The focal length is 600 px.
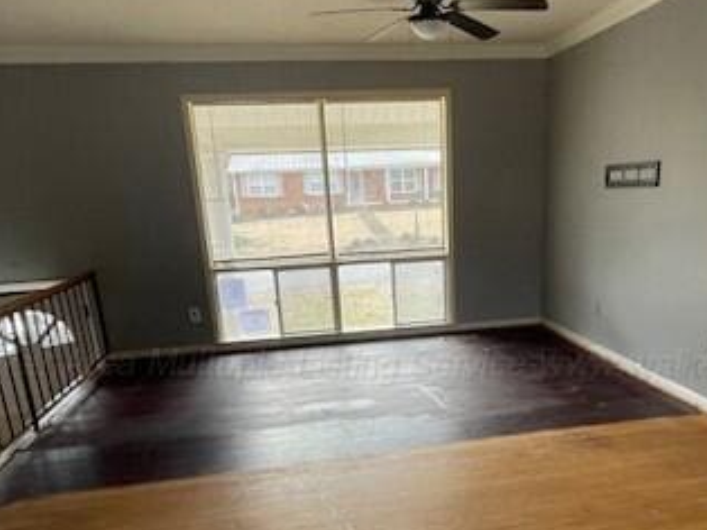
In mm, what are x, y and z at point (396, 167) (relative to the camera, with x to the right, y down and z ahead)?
(415, -821, 5517)

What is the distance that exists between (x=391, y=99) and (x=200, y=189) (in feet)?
5.89

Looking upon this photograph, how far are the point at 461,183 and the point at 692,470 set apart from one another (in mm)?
3432

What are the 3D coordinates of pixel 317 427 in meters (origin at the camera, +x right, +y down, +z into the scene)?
(-0.20, 1.00, 3.53)

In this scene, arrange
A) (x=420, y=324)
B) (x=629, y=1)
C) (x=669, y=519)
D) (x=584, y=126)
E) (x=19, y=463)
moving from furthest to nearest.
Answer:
(x=420, y=324), (x=584, y=126), (x=629, y=1), (x=19, y=463), (x=669, y=519)

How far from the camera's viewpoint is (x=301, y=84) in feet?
17.5

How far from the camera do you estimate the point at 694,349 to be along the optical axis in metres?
3.48

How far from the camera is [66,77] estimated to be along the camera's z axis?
512 cm

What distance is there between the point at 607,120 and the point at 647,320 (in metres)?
1.52

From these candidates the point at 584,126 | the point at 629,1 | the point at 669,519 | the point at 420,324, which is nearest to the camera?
the point at 669,519

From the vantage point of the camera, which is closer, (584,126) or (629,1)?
(629,1)

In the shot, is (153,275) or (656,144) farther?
(153,275)

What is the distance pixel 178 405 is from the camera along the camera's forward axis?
162 inches

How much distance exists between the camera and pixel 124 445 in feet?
11.4

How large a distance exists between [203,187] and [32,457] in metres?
2.66

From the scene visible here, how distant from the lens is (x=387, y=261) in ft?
18.4

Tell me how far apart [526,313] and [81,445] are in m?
4.04

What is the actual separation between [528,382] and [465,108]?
8.55ft

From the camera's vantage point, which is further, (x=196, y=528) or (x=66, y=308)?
(x=66, y=308)

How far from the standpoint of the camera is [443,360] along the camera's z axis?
475 cm

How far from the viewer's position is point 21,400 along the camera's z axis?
421 cm

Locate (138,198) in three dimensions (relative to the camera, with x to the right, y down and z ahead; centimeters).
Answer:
(-174, -49, 530)

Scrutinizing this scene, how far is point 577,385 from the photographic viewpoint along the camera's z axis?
394 centimetres
